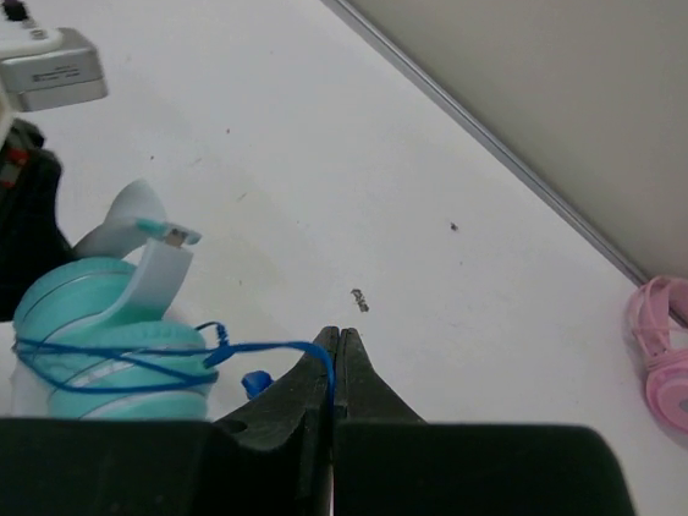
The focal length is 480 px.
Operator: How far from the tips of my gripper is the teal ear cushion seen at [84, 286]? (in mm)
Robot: ~186 millimetres
